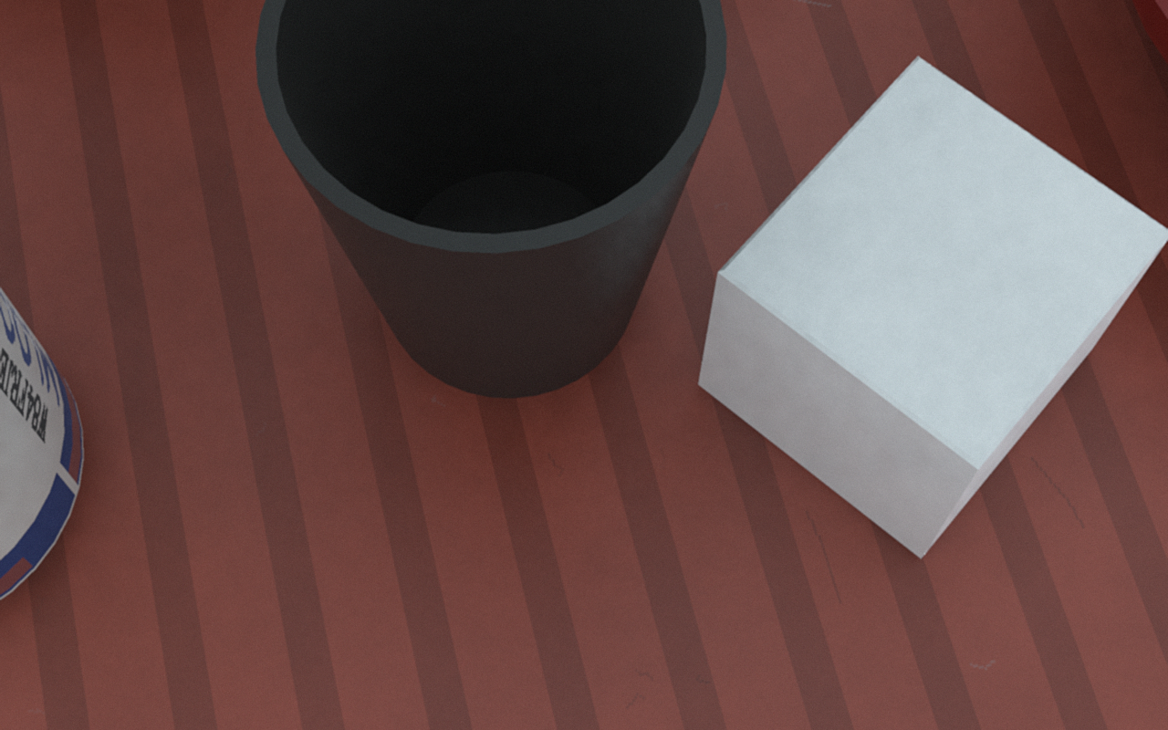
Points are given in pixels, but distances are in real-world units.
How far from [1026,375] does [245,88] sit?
6.51 inches

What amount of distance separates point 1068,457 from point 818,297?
0.071m

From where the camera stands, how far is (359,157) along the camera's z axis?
0.299 metres

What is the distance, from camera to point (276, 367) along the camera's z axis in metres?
0.322

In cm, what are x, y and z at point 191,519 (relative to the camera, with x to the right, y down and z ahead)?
(-7.0, 2.8, 31.1)

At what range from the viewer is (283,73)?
0.257m

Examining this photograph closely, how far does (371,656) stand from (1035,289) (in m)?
0.127

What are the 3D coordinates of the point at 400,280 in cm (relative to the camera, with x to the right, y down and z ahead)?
(-2.8, -1.3, 26.4)

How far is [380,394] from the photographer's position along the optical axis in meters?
0.320

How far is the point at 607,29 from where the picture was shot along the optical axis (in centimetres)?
29.0

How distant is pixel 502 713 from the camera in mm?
297

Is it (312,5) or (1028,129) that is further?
(1028,129)

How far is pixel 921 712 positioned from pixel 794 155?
11.0 cm

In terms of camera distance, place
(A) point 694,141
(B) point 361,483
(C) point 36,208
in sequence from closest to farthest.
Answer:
(A) point 694,141 < (B) point 361,483 < (C) point 36,208

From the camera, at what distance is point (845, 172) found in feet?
0.931

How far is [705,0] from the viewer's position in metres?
0.259

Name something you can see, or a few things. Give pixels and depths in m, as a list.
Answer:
- block (921, 302): 0.275 m

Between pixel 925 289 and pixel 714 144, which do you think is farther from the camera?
pixel 714 144
